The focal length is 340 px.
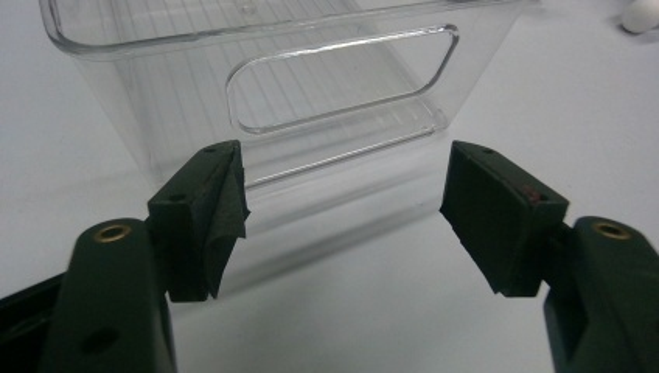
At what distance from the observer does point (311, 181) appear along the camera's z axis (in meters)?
0.162

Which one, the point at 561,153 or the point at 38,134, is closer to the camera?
the point at 38,134

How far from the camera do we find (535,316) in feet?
0.469

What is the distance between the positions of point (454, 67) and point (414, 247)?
0.263 feet

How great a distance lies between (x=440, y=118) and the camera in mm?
194

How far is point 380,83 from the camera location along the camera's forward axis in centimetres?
20.3

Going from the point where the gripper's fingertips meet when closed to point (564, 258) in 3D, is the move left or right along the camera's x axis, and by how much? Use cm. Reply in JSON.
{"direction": "right", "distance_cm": 4.7}

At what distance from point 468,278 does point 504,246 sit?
70mm

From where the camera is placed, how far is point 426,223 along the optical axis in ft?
0.521

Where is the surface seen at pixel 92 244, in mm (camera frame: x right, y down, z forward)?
(-48, 12, 68)

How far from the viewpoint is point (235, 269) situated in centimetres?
13.6

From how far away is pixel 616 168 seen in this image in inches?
7.67

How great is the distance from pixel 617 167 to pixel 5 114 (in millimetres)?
324

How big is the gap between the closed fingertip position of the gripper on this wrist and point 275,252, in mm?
54

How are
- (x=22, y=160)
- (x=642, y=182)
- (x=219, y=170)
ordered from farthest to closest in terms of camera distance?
(x=642, y=182), (x=22, y=160), (x=219, y=170)

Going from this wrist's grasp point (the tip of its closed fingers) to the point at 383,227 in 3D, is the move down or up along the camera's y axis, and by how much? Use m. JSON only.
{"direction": "down", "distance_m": 0.023}

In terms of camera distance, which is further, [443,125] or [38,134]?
[443,125]

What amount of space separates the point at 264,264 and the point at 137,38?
0.158 m

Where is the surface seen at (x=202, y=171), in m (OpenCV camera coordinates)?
(-0.032, -0.004, 0.085)

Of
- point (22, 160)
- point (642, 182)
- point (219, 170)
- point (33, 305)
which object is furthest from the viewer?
point (642, 182)

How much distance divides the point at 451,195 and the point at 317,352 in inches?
2.93

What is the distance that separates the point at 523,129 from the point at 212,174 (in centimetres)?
18.9

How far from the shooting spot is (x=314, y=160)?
0.167 meters

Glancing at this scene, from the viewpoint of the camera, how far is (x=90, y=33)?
7.52 inches

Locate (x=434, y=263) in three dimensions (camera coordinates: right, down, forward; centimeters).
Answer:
(4.6, 3.4, 14.9)

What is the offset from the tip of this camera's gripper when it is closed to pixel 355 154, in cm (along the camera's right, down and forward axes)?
(0.8, -1.2, 6.5)
